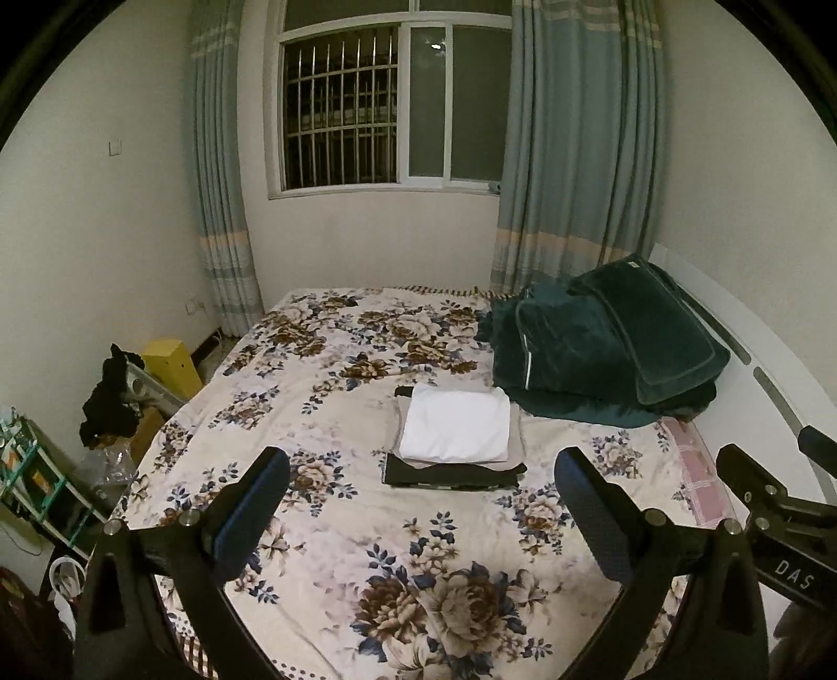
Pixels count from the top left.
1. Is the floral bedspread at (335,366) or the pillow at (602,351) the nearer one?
The pillow
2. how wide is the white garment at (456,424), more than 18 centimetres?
Yes
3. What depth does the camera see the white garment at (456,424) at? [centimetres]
66.2 centimetres
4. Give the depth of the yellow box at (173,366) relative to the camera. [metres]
1.387 metres
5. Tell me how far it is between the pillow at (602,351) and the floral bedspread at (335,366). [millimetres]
888 millimetres
